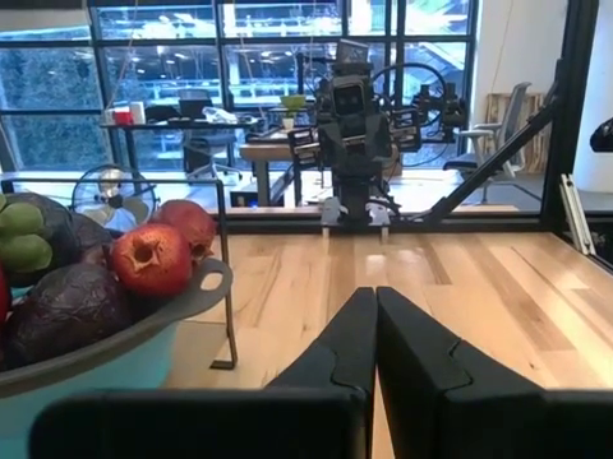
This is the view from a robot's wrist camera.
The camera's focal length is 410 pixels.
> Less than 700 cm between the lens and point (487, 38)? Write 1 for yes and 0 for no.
1
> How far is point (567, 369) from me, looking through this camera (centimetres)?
It's 36.5 cm away.
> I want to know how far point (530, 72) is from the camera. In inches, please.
144.0 in from the camera.
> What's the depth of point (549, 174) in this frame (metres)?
Maybe 0.699 m.
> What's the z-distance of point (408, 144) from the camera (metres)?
Estimated at 0.570 m.
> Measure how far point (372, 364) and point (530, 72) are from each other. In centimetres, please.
~440.2 cm
